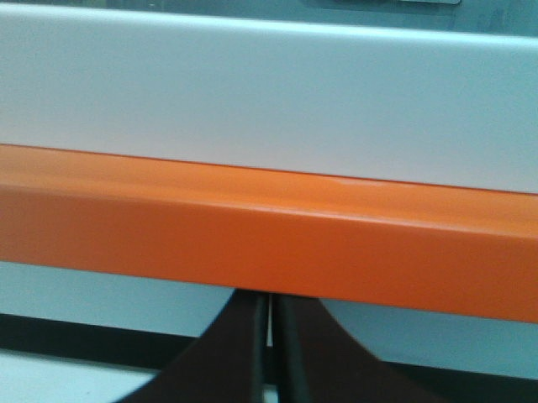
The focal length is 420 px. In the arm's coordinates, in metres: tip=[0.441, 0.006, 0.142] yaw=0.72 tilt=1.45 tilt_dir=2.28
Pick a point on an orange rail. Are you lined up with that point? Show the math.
Orange rail: at (269, 236)
Spot straight below the gripper: (270, 290)
Error right in the image ≈ -0.002 m
Error up in the image ≈ -0.006 m, ignoring height (the point only appears above the landing spot because of the viewpoint)
Image right, in the arm's axes = (cos(yaw), sin(yaw)) = (cos(0.72), sin(0.72)) = (0.752, 0.659)
Image up, in the arm's axes = (-sin(yaw), cos(yaw)) = (-0.659, 0.752)
Move = error right * image right + error up * image up = -0.002 * (0.752, 0.659) + (-0.006) * (-0.659, 0.752) = (0.002, -0.006) m
New position = tip + move = (0.441, 0.006) + (0.002, -0.006) = (0.443, 0.000) m
Distance to move = sqrt(0.002^2 + (-0.006)^2) = 0.006 m
Lined up (within 0.02 m)? 0.006 < 0.02, so yes
